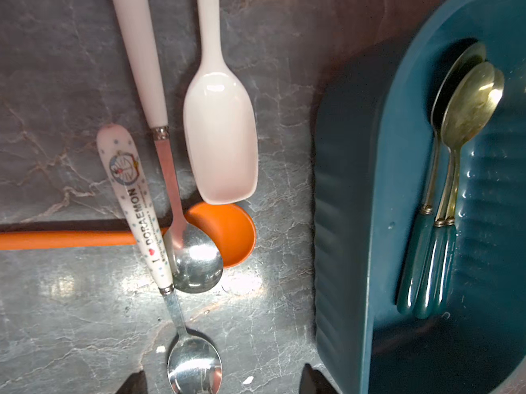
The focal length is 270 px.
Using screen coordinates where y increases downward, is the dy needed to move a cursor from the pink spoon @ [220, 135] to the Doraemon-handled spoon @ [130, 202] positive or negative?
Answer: Positive
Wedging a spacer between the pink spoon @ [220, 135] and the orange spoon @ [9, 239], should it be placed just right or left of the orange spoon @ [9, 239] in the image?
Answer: Right
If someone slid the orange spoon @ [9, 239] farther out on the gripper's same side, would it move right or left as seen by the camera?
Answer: Left
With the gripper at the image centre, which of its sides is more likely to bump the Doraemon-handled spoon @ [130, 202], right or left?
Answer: Left
